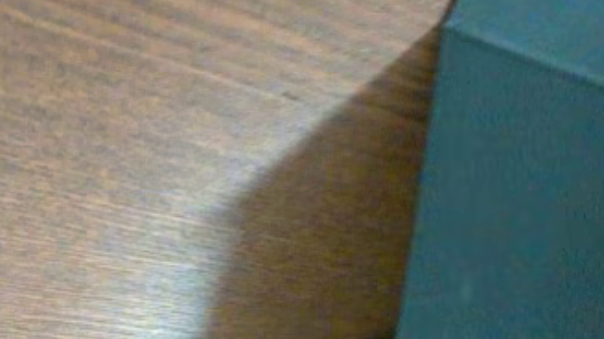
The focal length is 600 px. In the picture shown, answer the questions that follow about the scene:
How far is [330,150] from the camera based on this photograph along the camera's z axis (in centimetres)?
23.5

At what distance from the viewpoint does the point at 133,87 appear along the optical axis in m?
0.20

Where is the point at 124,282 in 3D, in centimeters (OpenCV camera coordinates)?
(-6.8, 4.4, 22.2)

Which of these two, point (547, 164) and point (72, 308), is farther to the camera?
point (547, 164)

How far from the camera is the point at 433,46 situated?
0.769 feet

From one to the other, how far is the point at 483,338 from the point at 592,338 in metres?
0.05

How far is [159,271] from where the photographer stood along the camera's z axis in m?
0.23

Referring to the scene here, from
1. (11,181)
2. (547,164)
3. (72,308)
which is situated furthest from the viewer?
(547,164)

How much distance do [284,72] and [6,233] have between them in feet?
0.38

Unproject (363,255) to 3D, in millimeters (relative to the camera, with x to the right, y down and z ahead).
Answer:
(24, 35, 255)

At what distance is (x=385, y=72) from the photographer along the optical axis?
9.11 inches

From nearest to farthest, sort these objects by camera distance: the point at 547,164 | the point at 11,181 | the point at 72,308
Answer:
the point at 11,181 → the point at 72,308 → the point at 547,164

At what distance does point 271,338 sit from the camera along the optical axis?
0.26m

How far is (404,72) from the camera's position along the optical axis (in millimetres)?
234

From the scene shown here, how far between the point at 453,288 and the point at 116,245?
0.12 m

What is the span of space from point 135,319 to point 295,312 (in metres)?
0.07

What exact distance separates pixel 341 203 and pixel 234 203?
4.4 centimetres

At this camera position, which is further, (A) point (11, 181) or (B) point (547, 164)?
(B) point (547, 164)

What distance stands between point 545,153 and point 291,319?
11.9cm

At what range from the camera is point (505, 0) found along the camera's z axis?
0.24 m

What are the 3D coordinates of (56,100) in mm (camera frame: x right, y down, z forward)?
(-83, -23, 191)

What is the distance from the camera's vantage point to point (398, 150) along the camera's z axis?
0.24 m
